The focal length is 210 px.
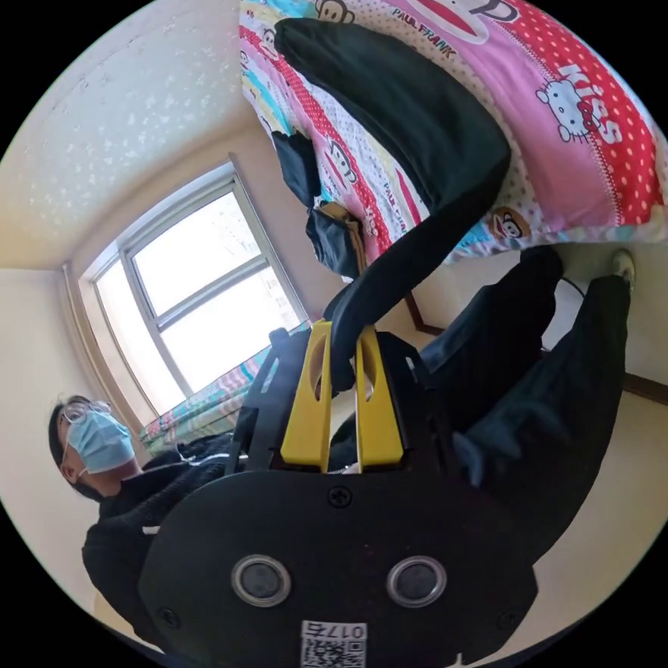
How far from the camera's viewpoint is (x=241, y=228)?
4.749 feet

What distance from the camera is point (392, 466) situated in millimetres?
59

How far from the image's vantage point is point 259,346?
1.644 meters

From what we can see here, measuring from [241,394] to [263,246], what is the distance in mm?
1083

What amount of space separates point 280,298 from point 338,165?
1.170 m

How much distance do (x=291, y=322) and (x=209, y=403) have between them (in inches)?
34.74

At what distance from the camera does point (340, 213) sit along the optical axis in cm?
68.8

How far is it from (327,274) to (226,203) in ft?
3.335

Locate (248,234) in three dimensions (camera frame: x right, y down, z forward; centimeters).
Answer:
(-66.2, -76.6, 146.6)

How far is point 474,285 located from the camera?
3.423ft

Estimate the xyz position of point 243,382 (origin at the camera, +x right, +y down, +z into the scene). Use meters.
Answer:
(-0.630, 0.338, 1.380)

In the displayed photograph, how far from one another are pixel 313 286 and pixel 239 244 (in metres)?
0.676

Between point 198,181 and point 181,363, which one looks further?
point 181,363

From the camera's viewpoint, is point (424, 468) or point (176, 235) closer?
point (424, 468)

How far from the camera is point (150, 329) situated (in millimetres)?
1409

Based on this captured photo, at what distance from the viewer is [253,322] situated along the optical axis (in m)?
1.603

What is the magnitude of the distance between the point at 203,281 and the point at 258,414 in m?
1.772

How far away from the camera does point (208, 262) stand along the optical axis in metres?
1.448

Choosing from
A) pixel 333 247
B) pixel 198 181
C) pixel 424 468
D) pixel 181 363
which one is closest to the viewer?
pixel 424 468

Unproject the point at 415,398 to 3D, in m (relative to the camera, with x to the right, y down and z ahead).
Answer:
(0.031, 0.025, 0.076)

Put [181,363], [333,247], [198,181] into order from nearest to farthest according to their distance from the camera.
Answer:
[333,247], [198,181], [181,363]

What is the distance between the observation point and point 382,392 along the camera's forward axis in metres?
0.079

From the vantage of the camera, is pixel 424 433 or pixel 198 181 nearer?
pixel 424 433
